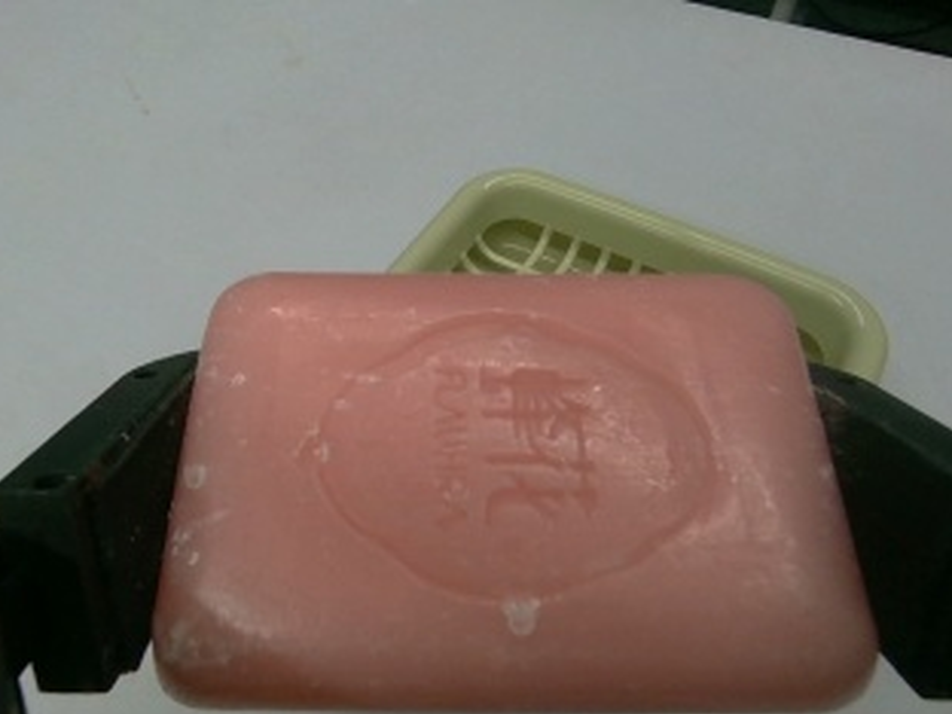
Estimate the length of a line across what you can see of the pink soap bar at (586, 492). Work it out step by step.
Physical size: about 7.3 cm
Endpoints: (175, 492), (837, 492)
Size in pixels = 837 - 175 = 662 px
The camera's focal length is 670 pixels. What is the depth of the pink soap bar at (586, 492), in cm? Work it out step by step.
Depth = focal length * physical size / size in pixels = 670 * 7.3 / 662 = 7.4 cm
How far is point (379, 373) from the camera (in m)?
0.078
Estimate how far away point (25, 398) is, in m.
0.209
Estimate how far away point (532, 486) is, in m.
0.071
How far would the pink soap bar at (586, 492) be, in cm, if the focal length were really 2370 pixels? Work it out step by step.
Depth = focal length * physical size / size in pixels = 2370 * 7.3 / 662 = 26.1 cm
